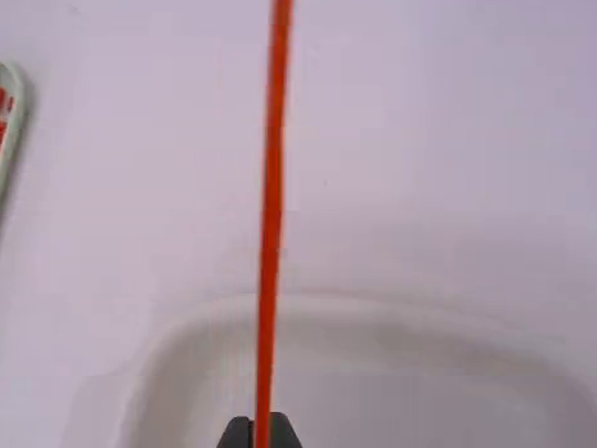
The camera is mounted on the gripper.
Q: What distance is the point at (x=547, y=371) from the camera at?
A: roughly 7.4 inches
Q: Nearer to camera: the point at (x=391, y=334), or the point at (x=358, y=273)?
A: the point at (x=391, y=334)
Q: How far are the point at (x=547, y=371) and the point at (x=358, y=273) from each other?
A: roughly 3.5 inches
